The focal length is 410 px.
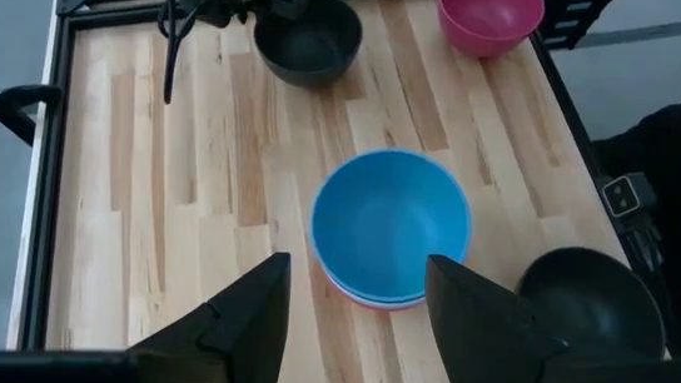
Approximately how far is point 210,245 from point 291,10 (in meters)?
0.302

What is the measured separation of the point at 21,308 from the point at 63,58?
38.1 cm

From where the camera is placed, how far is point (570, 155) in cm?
58.7

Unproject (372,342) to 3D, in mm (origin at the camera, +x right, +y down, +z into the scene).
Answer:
(38, 178, 474)

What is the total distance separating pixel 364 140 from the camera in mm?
587

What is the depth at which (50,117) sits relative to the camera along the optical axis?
56.8 cm

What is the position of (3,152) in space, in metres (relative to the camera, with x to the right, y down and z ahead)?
(-1.294, -0.152, 1.505)

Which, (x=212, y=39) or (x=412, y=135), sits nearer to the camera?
(x=412, y=135)

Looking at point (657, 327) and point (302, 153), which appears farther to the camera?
point (302, 153)

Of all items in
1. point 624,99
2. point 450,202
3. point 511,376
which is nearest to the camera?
point 511,376

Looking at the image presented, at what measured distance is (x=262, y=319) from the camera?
7.6 centimetres

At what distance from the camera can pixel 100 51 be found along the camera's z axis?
63.8 centimetres

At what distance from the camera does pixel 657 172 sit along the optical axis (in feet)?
2.748

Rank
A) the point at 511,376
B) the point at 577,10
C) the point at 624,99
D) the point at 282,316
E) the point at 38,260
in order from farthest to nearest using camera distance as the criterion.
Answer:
the point at 624,99, the point at 577,10, the point at 38,260, the point at 282,316, the point at 511,376

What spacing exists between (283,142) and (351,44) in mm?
173

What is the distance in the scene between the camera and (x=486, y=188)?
56.2 centimetres

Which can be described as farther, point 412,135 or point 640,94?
point 640,94

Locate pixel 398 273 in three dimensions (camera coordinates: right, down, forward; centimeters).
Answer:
(5.9, 8.4, 41.6)

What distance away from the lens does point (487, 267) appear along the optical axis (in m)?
0.517

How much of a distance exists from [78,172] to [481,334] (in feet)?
2.027

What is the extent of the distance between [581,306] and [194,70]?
621mm

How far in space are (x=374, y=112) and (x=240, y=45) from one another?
0.244 metres

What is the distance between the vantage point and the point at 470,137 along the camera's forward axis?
594 mm
